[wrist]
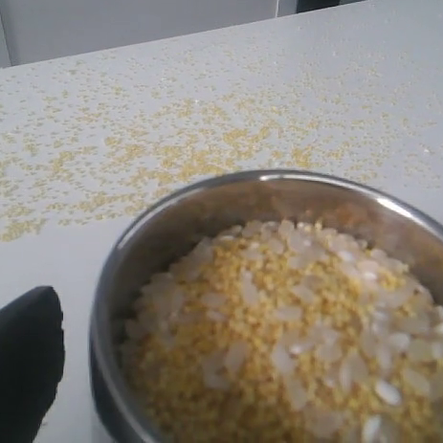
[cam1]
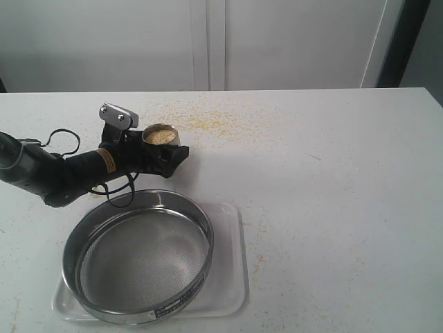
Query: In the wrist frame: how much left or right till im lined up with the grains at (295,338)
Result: 8 mm to the right.
